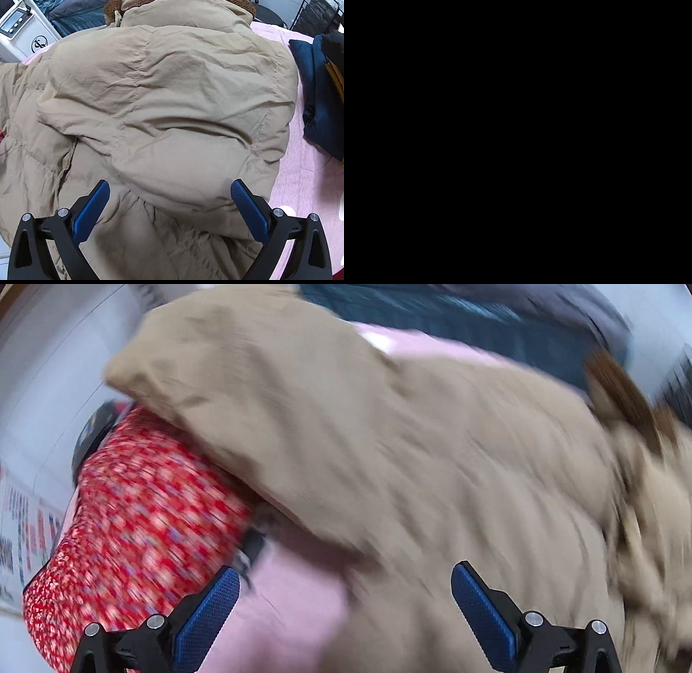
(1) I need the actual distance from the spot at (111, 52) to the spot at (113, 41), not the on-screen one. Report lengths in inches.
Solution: 0.6 in.
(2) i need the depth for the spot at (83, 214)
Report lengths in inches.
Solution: 2.6 in.
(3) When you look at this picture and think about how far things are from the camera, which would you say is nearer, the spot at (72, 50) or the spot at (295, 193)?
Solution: The spot at (72, 50).
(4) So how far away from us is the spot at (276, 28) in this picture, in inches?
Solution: 10.5 in.
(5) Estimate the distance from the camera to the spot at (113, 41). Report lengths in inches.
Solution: 5.1 in.
